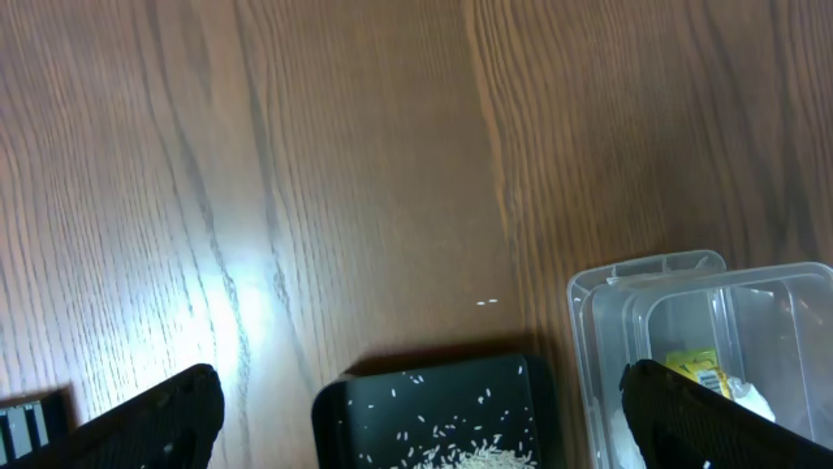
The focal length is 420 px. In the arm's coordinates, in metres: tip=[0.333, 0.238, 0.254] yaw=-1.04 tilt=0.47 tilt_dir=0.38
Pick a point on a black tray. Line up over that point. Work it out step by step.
Black tray: at (440, 391)
Spot straight below the gripper: (394, 278)
Error right in the picture ≈ 0.040 m
Error up in the picture ≈ -0.096 m
Picture right, in the arm's axes = (cos(yaw), sin(yaw)) = (cos(-1.04), sin(-1.04)) = (0.506, -0.862)
Picture up, in the arm's axes = (-sin(yaw), cos(yaw)) = (0.862, 0.506)
Move = error right × picture right + error up × picture up = 0.040 × (0.506, -0.862) + (-0.096) × (0.862, 0.506) = (-0.063, -0.083) m
Goal = tip + move = (0.333, 0.238) + (-0.063, -0.083) = (0.270, 0.155) m
Length of the move = √((-0.063)² + (-0.083)²) = 0.104 m
Already lined up (within 0.02 m)? 0.104 ≥ 0.02, so no
